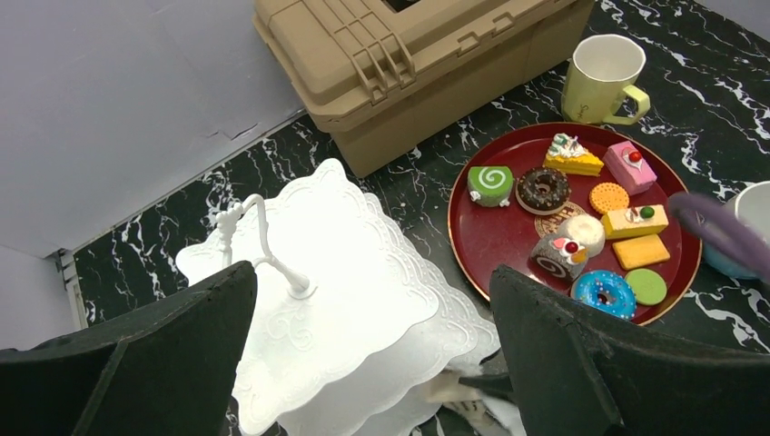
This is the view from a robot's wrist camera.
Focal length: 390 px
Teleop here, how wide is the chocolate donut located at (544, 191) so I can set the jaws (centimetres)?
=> Approx. 6.8 centimetres
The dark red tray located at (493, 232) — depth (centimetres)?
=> Approx. 53.6 centimetres
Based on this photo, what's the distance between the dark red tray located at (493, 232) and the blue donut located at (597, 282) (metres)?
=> Approx. 0.140 metres
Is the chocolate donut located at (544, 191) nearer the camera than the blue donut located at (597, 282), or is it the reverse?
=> The blue donut
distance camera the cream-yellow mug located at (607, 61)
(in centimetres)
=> Approx. 50.6 centimetres
